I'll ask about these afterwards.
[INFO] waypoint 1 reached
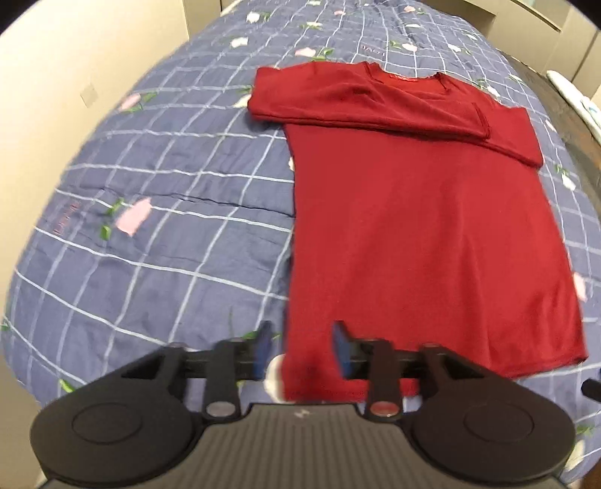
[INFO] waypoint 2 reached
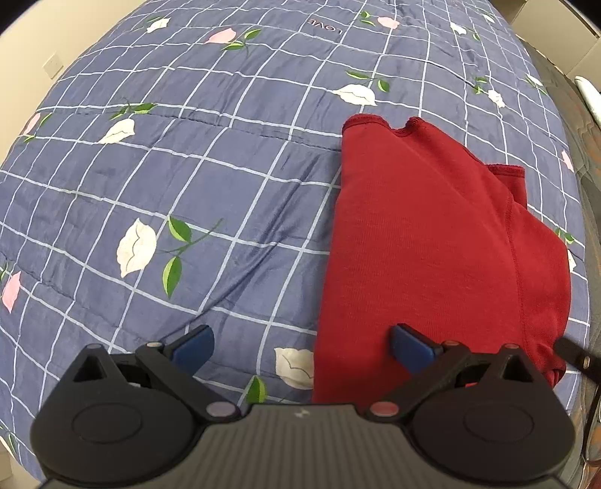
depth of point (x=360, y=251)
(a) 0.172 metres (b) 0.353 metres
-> (a) 0.172 metres
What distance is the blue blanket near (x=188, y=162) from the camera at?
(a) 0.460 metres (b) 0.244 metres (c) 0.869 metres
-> (b) 0.244 metres
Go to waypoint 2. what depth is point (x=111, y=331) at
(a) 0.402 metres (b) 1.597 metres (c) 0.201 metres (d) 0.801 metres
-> (c) 0.201 metres
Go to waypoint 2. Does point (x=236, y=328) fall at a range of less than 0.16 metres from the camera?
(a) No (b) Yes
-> (a) No
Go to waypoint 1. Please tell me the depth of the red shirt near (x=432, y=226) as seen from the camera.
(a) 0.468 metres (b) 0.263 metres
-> (b) 0.263 metres
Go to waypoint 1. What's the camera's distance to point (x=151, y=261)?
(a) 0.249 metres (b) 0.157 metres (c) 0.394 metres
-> (a) 0.249 metres
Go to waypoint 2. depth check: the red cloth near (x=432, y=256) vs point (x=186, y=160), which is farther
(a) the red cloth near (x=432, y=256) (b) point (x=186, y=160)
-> (b) point (x=186, y=160)
